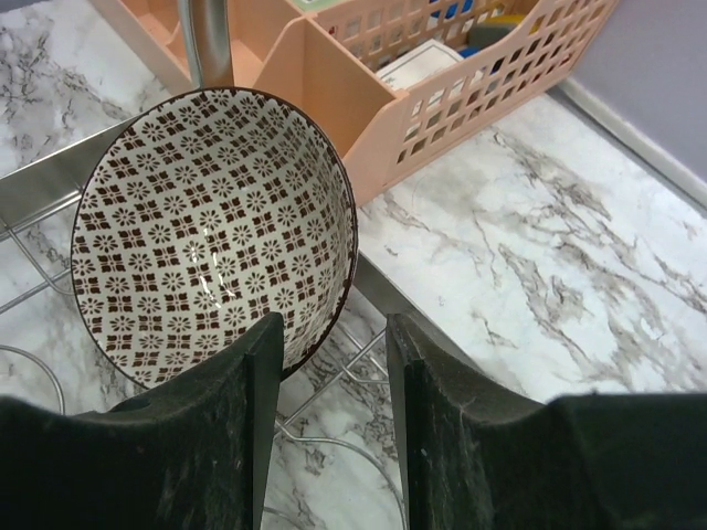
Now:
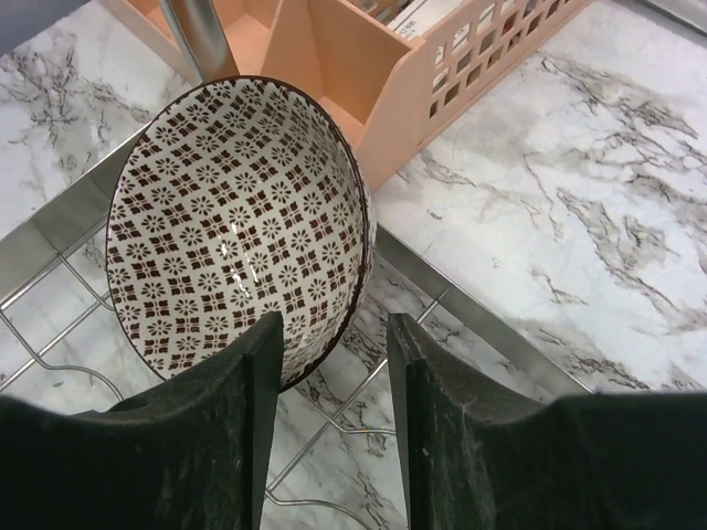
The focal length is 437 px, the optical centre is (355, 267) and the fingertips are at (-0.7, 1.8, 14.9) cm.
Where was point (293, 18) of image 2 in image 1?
[289, 50]
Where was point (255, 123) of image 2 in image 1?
[245, 132]
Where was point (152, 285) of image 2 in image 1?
[117, 279]
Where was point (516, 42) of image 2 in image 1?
[475, 115]
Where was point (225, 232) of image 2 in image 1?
[194, 233]
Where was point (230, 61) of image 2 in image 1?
[229, 74]
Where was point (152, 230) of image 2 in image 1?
[122, 223]
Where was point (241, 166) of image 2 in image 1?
[220, 171]
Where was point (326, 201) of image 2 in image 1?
[301, 215]
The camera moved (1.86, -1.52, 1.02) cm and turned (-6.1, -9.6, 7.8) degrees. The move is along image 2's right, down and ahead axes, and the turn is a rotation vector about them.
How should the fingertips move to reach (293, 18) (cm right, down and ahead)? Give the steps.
Same point in image 1: (289, 50)
Lens distortion: small
Without the rotation = (289, 50) rotated by (6.1, 9.6, -7.8) degrees = (328, 0)
Disparity in x = 328 − 293 = 35 px
Pixels from centre = 328 − 355 = -27 px
Depth = (focal length × move right − pixels from centre × move ahead) / disparity = (437 × 1.86 − (-27) × 1.02) / 35 = (812.82 − (-27.54)) / 35 = 840.36 / 35 = 24.0 cm
Right of the camera ≈ -3.5 cm
Down from the camera ≈ -13.8 cm
Offset = (right, down, depth) − fingertips = (-3.5, -13.8, 24.0) − (-0.7, 1.8, 14.9) = (-2.8, -15.6, 9.1) cm
Between the fingers? no
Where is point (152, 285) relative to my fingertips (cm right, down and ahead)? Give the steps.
Same point in image 1: (117, 279)
Lens distortion: small
Without the rotation = (117, 279) rotated by (6.1, 9.6, -7.8) degrees = (205, 258)
Disparity in x = 205 − 152 = 53 px
Pixels from centre = 205 − 355 = -150 px
Depth = (focal length × move right − pixels from centre × move ahead) / disparity = (437 × 1.86 − (-150) × 1.02) / 53 = (812.82 − (-153)) / 53 = 965.82 / 53 = 18.2 cm
Right of the camera = (x − centre x) × depth / focal length = (152 − 355) × 18.2 / 437 = -8.5 cm
Down from the camera = (y − centre y) × depth / focal length = (285 − 267) × 18.2 / 437 = 0.7 cm
Offset = (right, down, depth) − fingertips = (-8.5, 0.7, 18.2) − (-0.7, 1.8, 14.9) = (-7.8, -1.1, 3.3) cm
Between the fingers? no
